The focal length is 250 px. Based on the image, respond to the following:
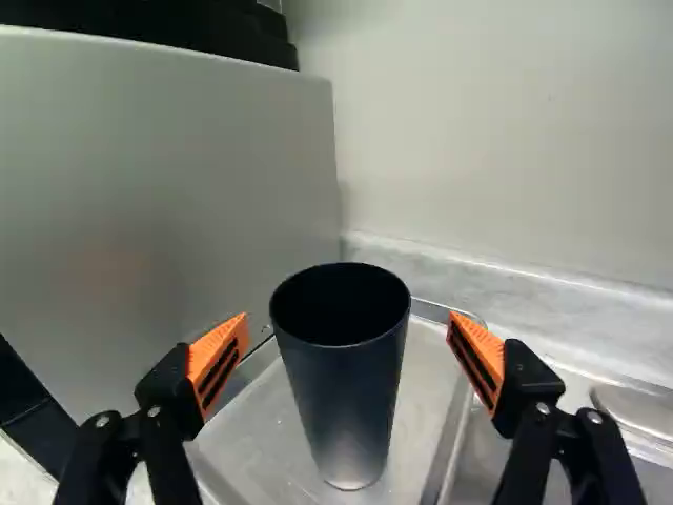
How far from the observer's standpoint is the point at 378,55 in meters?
0.337

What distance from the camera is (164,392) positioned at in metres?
0.100

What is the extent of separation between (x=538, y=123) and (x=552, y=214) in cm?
10.7

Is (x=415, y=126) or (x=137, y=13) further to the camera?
(x=415, y=126)

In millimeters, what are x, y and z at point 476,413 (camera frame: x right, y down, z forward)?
(141, 162, 269)

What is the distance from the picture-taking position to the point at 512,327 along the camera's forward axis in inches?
14.02

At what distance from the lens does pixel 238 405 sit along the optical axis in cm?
27.4

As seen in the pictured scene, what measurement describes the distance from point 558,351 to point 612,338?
0.059 meters

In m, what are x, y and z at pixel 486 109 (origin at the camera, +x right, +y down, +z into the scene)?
(0.169, -0.186, 0.300)

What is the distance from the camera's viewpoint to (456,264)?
1.216ft

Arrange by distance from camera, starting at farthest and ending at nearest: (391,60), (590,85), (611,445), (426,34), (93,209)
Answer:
(391,60) → (426,34) → (590,85) → (93,209) → (611,445)

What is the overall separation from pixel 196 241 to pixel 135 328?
0.081 metres

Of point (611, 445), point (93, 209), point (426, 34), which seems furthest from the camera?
point (426, 34)

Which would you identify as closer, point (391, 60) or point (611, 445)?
point (611, 445)

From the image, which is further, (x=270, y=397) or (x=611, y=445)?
(x=270, y=397)

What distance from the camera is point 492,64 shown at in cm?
28.0

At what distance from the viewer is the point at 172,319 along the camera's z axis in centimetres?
21.6

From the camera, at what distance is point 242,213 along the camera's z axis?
24.9 cm

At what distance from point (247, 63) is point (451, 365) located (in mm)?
383

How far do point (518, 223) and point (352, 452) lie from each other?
1.079 feet

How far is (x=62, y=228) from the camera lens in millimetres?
147

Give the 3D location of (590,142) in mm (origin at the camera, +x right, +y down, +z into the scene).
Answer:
(263, -131, 263)

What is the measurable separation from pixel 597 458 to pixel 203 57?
32.0cm
